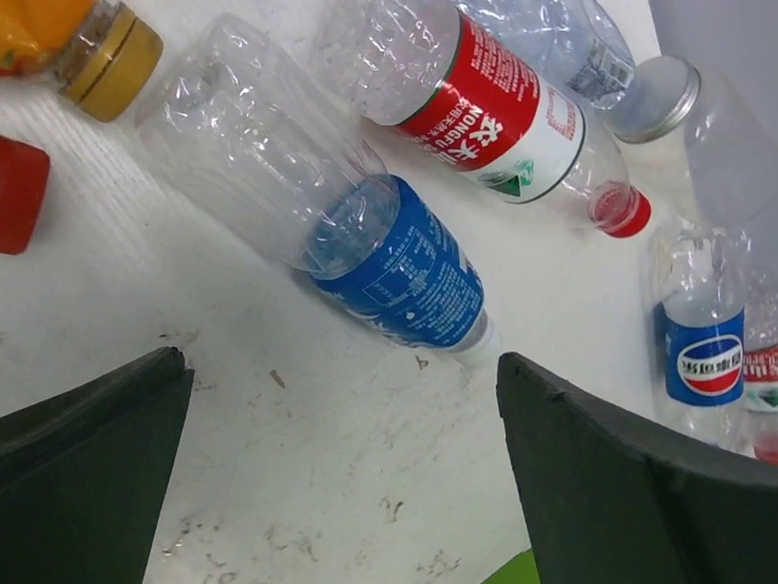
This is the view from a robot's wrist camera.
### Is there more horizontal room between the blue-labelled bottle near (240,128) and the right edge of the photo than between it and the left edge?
Yes

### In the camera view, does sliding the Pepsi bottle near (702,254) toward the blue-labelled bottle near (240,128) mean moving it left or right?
Left

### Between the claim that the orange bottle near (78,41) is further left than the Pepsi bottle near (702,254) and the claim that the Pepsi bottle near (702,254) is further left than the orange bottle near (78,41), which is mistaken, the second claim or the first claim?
The second claim

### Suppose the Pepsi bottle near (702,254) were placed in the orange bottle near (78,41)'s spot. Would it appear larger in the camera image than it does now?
Yes

